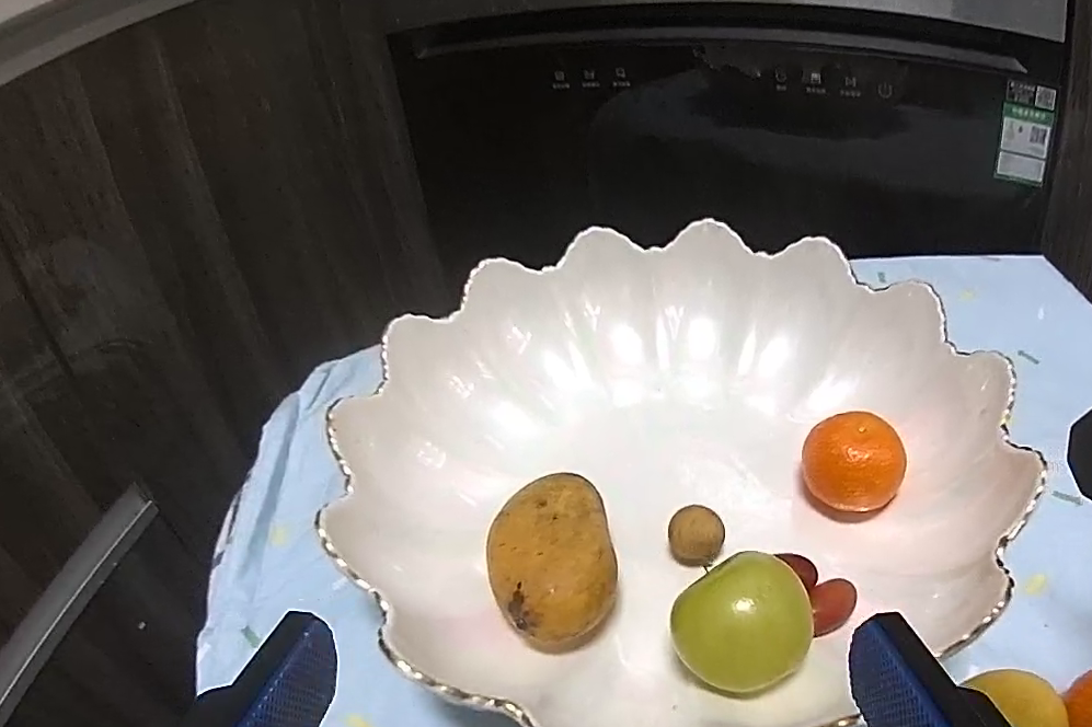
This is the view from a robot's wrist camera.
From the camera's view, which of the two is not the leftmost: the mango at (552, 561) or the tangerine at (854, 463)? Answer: The tangerine
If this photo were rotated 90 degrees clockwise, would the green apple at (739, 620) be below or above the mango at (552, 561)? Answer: Below
